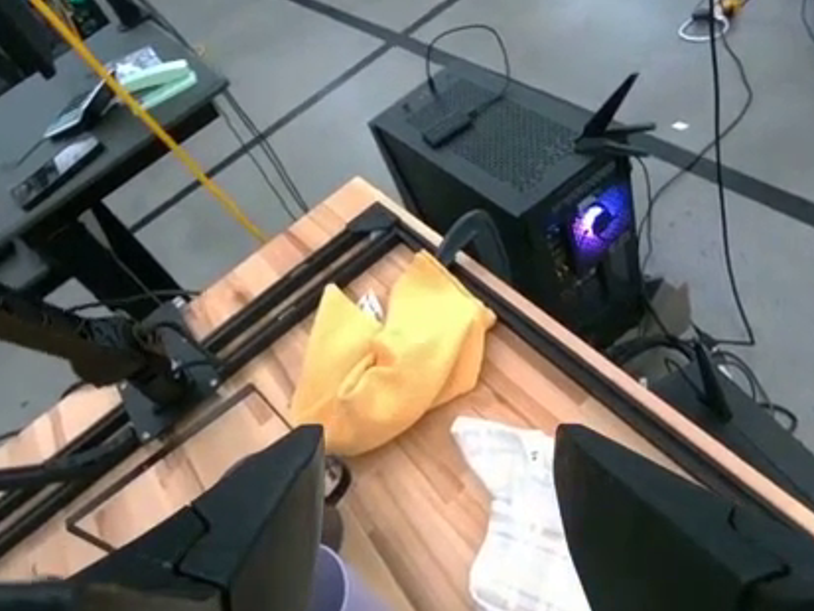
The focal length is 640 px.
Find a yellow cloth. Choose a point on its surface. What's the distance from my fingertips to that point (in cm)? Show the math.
Where the fingertips would meet: at (450, 452), depth ≈ 10.9 cm
Yellow cloth: at (385, 355), depth ≈ 68.0 cm
Forward = object depth - fingertip depth = 68.0 - 10.9 = 57.1 cm
Right of the fingertips ≈ -1.3 cm
Down from the fingertips ≈ -0.5 cm
Straight-line distance = √(forward² + right² + down²) = √(57.1² + (-1.3)² + (-0.5)²) = 57.1 cm
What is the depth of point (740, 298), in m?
1.63
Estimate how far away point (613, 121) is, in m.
1.12
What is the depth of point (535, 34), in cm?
278.0
